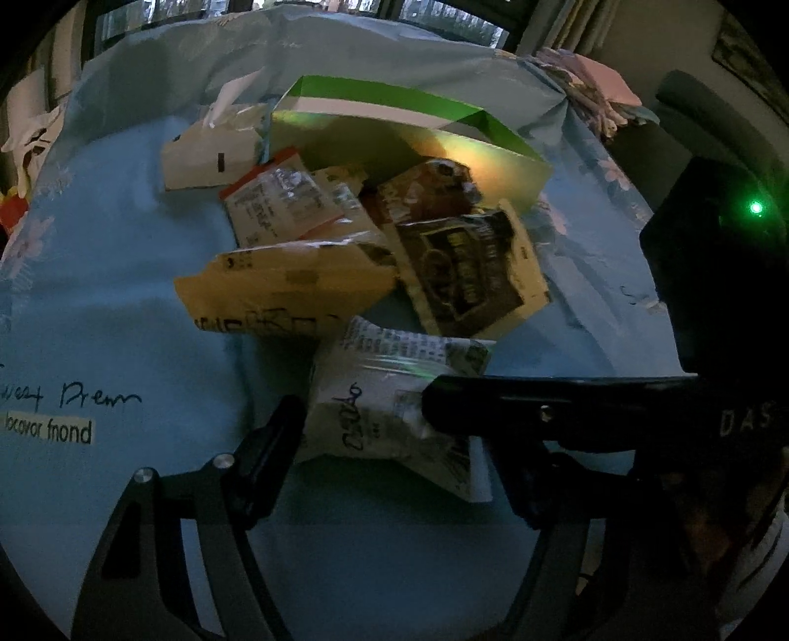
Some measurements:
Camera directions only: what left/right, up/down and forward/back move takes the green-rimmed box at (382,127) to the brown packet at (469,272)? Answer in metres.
Right: 0.055 m; down: 0.119 m; back: 0.021 m.

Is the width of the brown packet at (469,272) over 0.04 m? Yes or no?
Yes.

